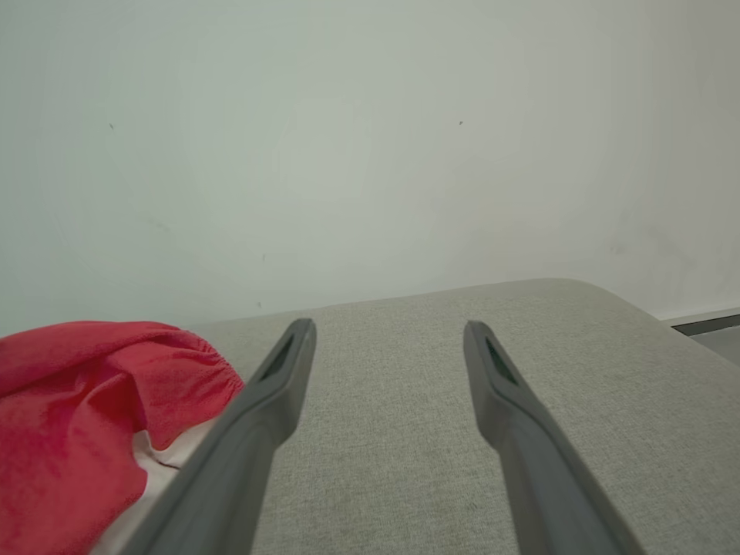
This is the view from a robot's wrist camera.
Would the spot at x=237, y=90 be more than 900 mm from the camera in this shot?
Nope

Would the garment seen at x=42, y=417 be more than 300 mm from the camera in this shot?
Nope

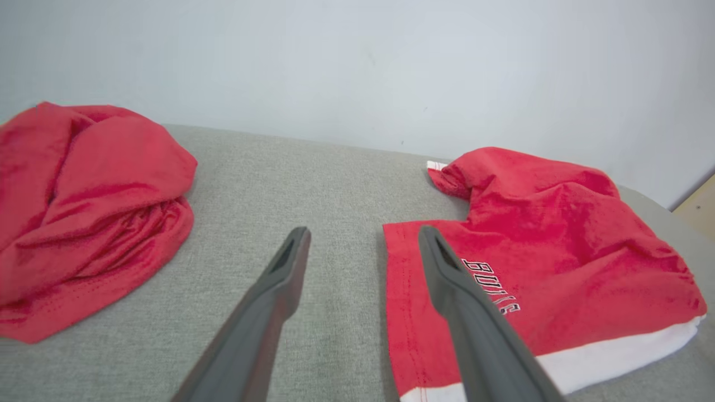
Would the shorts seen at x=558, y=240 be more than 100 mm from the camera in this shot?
Yep

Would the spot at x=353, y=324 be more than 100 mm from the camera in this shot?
Yep

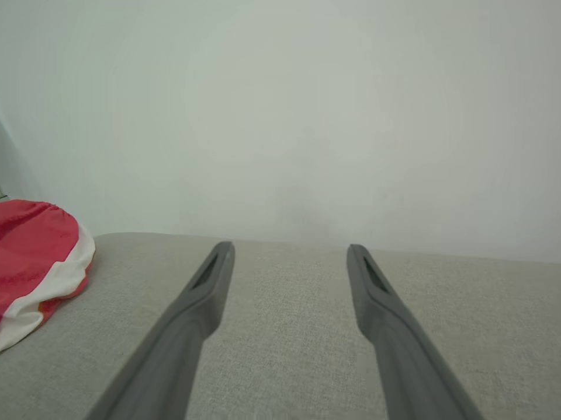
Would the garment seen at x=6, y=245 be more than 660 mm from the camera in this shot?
Nope

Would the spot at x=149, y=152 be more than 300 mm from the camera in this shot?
Yep

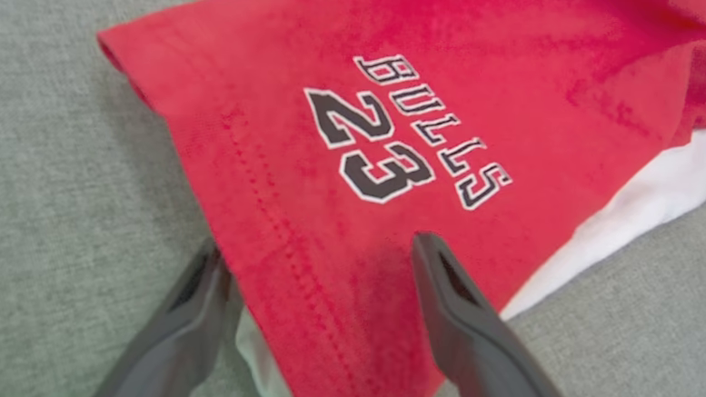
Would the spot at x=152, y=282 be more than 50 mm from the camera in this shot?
Yep

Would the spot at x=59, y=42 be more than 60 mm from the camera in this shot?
Yep

